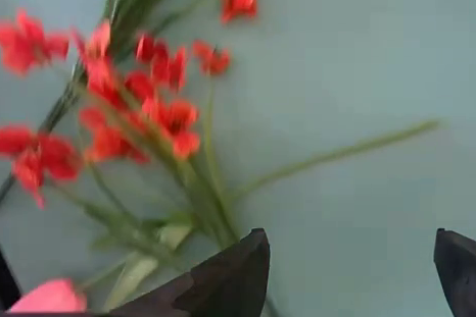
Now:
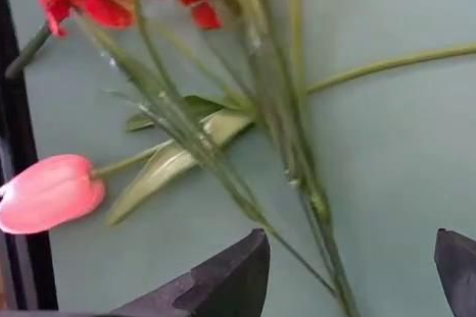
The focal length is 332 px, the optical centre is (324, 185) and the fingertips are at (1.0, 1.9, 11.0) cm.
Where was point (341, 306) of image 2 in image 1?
out of view
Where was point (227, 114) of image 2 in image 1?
[173, 226]
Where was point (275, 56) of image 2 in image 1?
[201, 182]
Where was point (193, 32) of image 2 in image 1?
[139, 179]
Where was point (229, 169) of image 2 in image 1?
[184, 265]
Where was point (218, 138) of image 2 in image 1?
[172, 244]
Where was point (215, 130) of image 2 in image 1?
[168, 240]
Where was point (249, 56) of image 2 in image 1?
[185, 188]
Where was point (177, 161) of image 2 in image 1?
[145, 266]
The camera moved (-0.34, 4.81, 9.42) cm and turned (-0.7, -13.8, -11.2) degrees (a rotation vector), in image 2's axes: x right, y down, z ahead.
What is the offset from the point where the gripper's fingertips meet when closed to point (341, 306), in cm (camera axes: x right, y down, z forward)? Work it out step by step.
In image 1: out of view, so can't triangulate
Depth by eye ≈ 16.4 cm
Right of the camera = (x − centre x) × depth / focal length = (341 − 324) × 16.4 / 332 = 0.8 cm
Down from the camera = (y − centre y) × depth / focal length = (306 − 185) × 16.4 / 332 = 6.0 cm
From the fingertips = (right, down, depth) − fingertips = (0.8, 6.0, 16.4) − (1.0, 1.9, 11.0) = (-0.2, 4.1, 5.4) cm
Between the fingers? no
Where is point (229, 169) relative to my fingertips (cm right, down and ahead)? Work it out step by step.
In image 1: (184, 265)
Lens distortion: small
Corrected for the turn = (184, 265) rotated by (0.7, 13.8, 11.2) degrees = (260, 236)
Disparity in y = 236 − 169 = 67 px
Pixels from centre = 236 − 185 = 51 px
Depth = (focal length × move down − pixels from centre × move ahead) / disparity = (332 × 4.81 − 51 × 9.42) / 67 = (1596.92 − 480.42) / 67 = 1116.5 / 67 = 16.7 cm
Right of the camera = (x − centre x) × depth / focal length = (229 − 324) × 16.7 / 332 = -4.8 cm
Down from the camera = (y − centre y) × depth / focal length = (169 − 185) × 16.7 / 332 = -0.8 cm
From the fingertips = (right, down, depth) − fingertips = (-4.8, -0.8, 16.7) − (1.0, 1.9, 11.0) = (-5.8, -2.7, 5.7) cm
Between the fingers? no
